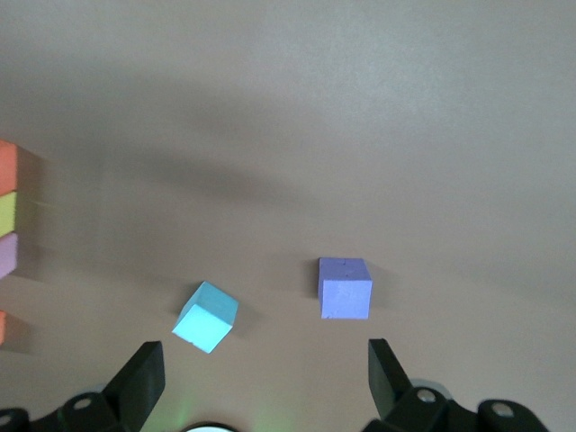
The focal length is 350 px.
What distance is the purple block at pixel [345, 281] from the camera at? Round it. 44 cm
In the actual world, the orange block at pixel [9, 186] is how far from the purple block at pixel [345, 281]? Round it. 45 cm
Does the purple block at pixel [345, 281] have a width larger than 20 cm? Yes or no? no
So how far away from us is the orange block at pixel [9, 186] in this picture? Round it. 45 cm
